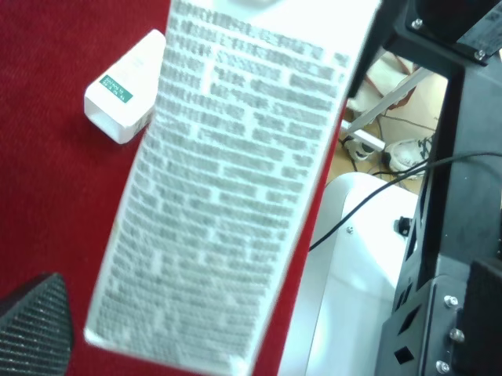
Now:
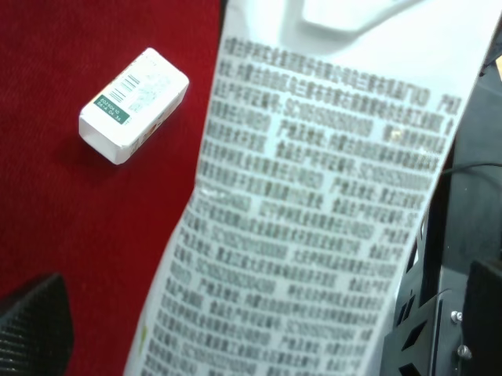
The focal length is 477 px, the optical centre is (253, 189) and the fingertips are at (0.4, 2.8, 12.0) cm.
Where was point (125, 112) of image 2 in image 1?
[128, 92]
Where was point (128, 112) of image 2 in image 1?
[131, 92]
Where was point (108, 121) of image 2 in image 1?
[112, 100]
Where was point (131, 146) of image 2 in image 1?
[134, 125]
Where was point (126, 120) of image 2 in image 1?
[130, 99]
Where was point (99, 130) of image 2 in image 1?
[103, 109]
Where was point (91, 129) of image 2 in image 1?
[95, 108]
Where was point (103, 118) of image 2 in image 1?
[107, 97]
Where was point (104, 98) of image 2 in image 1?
[109, 78]
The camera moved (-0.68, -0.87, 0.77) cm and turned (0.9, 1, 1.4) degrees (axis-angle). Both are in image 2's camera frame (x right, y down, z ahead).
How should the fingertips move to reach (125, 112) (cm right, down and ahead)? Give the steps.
In image 1: (128, 92)
Lens distortion: small
Corrected for the turn = (128, 92) rotated by (-0.9, -1, -1.4) degrees = (117, 103)
Parallax in y = 103 − 112 = -9 px, too small to triangulate
Depth ≈ 35.0 cm
Right of the camera = (x − centre x) × depth / focal length = (125 − 253) × 35.0 / 477 = -9.4 cm
Down from the camera = (y − centre y) × depth / focal length = (112 − 189) × 35.0 / 477 = -5.6 cm
From the fingertips = (right, down, depth) − fingertips = (-9.4, -5.6, 35.0) − (0.4, 2.8, 12.0) = (-9.8, -8.4, 23.0) cm
If I closed now, would that point be between the fingertips? no
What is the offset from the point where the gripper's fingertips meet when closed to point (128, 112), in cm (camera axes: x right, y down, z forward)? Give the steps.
In image 1: (131, 92)
Lens distortion: small
Corrected for the turn = (131, 92) rotated by (-0.9, -1, -1.4) degrees = (120, 102)
Parallax in y = 102 − 112 = -10 px
Pixels from centre = 102 − 189 = -87 px
Depth = (focal length × move down − pixels from centre × move ahead) / parallax = (477 × (-0.87) − (-87) × 0.77) / (-10) = (-414.99 − (-66.99)) / (-10) = -348 / (-10) = 34.8 cm
Right of the camera = (x − centre x) × depth / focal length = (128 − 253) × 34.8 / 477 = -9.1 cm
Down from the camera = (y − centre y) × depth / focal length = (112 − 189) × 34.8 / 477 = -5.6 cm
From the fingertips = (right, down, depth) − fingertips = (-9.1, -5.6, 34.8) − (0.4, 2.8, 12.0) = (-9.5, -8.4, 22.8) cm
If I closed now, would that point be between the fingertips? no
